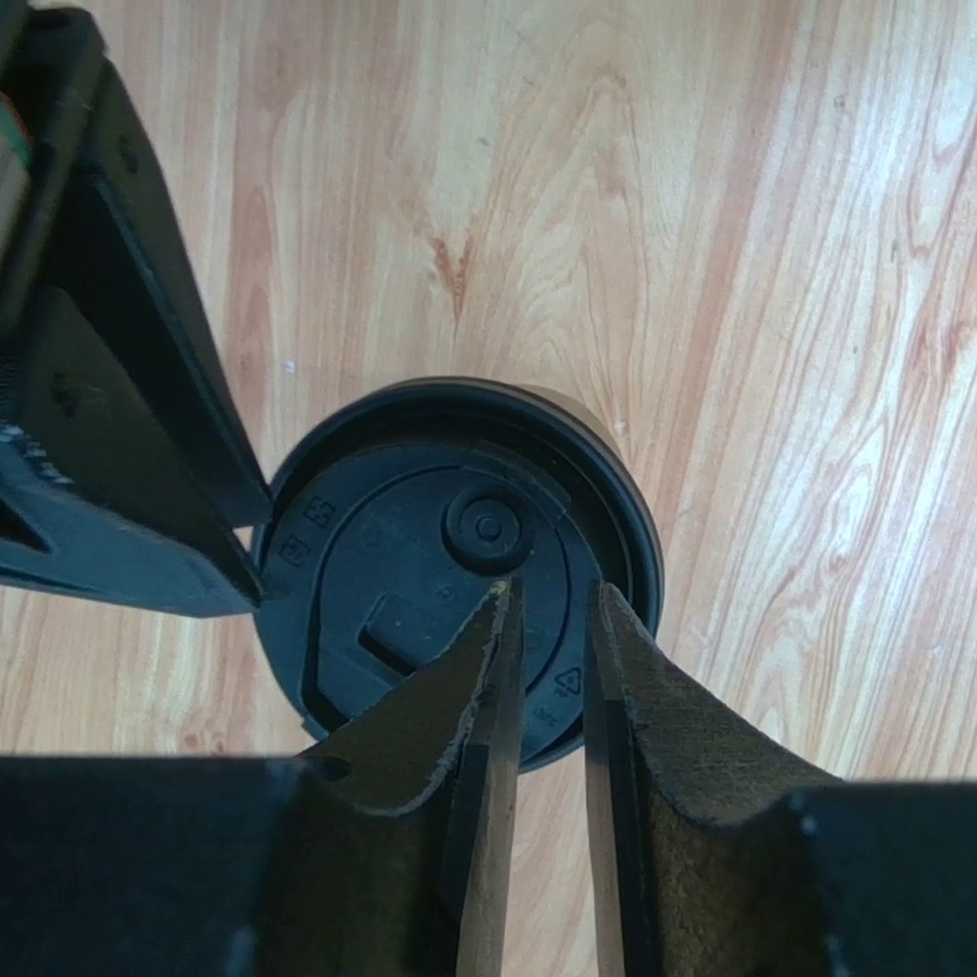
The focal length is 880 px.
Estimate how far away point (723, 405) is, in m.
0.260
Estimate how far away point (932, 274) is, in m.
0.241
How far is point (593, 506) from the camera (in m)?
0.177
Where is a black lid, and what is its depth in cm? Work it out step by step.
Position in the image: (453, 486)
Edges: (263, 537), (660, 597)
Apparent size = √((660 − 263)² + (597 − 537)²) = 402 px
Actual size ≈ 8.2 cm
Distance = focal length × actual size ÷ apparent size = 880 × 8.2 ÷ 402 = 18.0 cm
